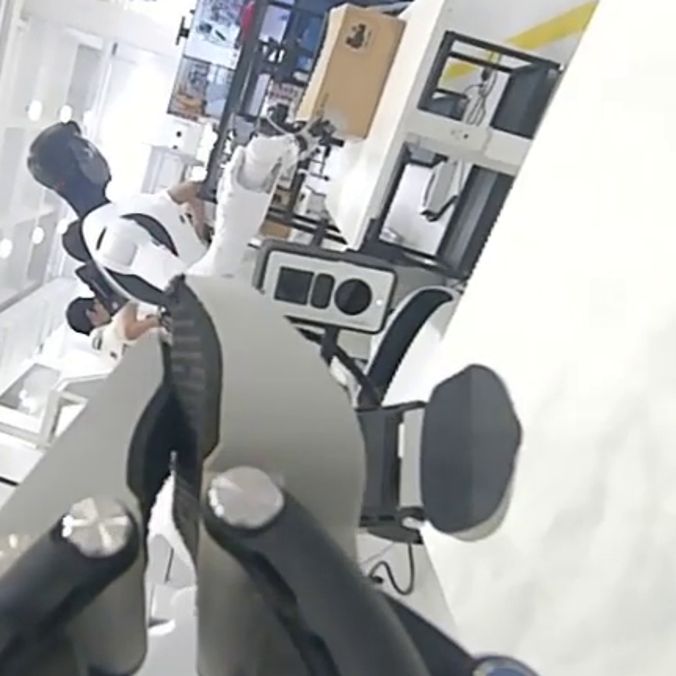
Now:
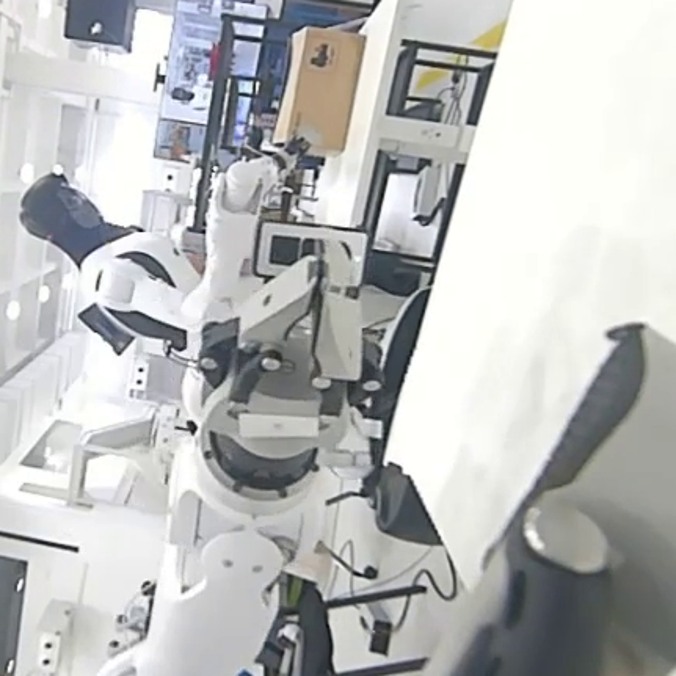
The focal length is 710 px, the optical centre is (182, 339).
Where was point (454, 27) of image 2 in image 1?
[492, 22]
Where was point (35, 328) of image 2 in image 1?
[24, 269]
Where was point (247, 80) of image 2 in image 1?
[272, 47]
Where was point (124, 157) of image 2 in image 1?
[136, 108]
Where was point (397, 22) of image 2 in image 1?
[443, 13]
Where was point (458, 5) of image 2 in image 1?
out of view
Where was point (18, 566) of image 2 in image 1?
out of view
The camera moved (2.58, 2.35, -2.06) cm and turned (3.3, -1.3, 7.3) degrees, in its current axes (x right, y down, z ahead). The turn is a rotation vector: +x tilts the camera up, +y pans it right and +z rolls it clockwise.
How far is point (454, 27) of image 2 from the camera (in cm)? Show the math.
In image 1: (492, 22)
Lens distortion: small
Without the rotation = (492, 22) rotated by (-3.3, 1.3, -7.3) degrees = (463, 30)
Disparity in x = 463 - 454 = 9 px, too small to triangulate
Estimated depth ~ 306.0 cm
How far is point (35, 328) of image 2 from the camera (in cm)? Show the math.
In image 1: (24, 269)
Lens distortion: small
Without the rotation = (24, 269) rotated by (-3.3, 1.3, -7.3) degrees = (36, 330)
Disparity in y = 330 - 328 = 2 px, too small to triangulate
Estimated depth ~ 658.4 cm
